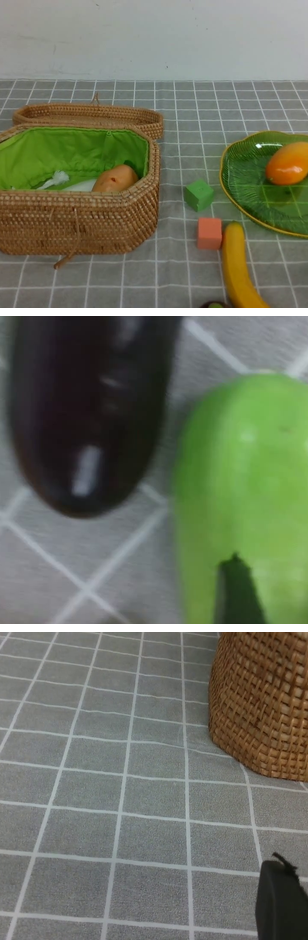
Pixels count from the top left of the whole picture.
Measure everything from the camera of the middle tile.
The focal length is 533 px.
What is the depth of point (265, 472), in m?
0.12
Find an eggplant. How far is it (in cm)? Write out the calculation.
Position in the image: (94, 379)
Endpoints: (10, 360), (166, 390)
Apparent size = sqrt((166 - 10)**2 + (390 - 360)**2) = 159 px
Physical size ~ 4.0 cm
Depth = focal length * physical size / apparent size = 533 * 4.0 / 159 = 13.4 cm
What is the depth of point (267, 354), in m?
0.15
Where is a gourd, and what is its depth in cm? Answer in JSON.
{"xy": [270, 457], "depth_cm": 12.4}
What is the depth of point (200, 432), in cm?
13.4
